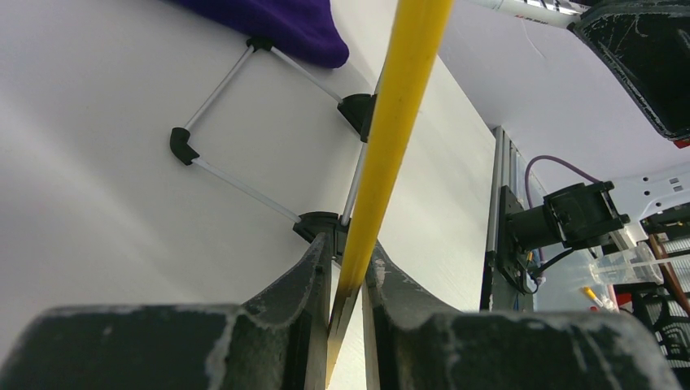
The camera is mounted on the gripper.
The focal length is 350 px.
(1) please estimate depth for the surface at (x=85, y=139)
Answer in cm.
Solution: 19 cm
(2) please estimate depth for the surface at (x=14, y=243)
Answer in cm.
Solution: 16 cm
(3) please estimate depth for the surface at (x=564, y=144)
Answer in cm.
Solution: 77 cm
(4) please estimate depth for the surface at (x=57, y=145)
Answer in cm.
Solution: 18 cm
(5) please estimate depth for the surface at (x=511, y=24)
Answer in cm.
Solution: 66 cm
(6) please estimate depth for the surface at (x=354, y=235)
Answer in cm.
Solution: 8 cm
